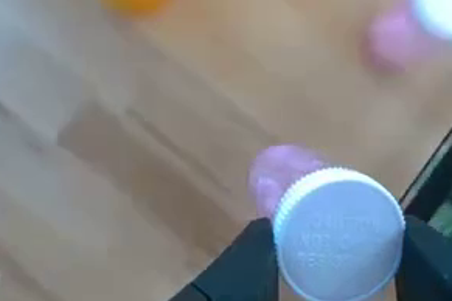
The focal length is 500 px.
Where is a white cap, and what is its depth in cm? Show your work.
Position in the image: (337, 219)
Edge pixels: (275, 237), (403, 237)
Size in pixels = 403 - 275 = 128 px
Real size ≈ 2.5 cm
Depth = focal length · real size / size in pixels = 500 · 2.5 / 128 = 9.8 cm
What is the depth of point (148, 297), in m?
0.34
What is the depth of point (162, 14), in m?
0.21
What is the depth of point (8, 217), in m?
0.33
